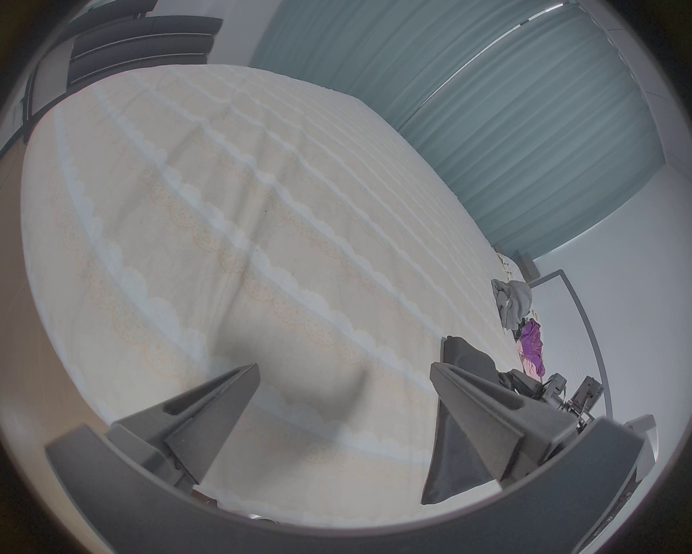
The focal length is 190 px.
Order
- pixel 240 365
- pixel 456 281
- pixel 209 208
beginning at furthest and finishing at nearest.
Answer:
1. pixel 456 281
2. pixel 209 208
3. pixel 240 365

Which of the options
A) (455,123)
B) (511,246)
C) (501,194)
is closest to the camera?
(455,123)

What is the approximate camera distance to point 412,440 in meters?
0.137

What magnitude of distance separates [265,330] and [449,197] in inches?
39.91

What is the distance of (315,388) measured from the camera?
115 millimetres

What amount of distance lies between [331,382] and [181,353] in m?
0.099

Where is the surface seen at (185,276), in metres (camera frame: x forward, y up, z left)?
(0.095, 0.001, 0.101)

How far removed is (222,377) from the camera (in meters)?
0.068

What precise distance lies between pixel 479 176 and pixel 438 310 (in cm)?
155.8

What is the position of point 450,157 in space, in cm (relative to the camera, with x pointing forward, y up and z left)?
(117.6, 93.1, -81.6)

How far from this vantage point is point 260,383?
9.7 cm

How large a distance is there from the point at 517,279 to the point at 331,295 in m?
1.442

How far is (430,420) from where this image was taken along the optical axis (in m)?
0.161

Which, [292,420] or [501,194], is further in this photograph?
[501,194]

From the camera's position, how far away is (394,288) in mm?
217

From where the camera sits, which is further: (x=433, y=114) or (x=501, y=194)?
(x=501, y=194)

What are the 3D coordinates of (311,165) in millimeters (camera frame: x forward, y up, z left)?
(226, 150, 46)

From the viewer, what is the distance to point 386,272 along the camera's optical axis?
0.721 ft

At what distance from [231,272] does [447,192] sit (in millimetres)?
1097

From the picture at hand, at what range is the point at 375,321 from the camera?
17.6cm

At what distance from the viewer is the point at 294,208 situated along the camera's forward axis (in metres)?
0.176

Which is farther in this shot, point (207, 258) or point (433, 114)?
point (433, 114)

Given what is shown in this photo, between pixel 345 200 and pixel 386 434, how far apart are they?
260 mm
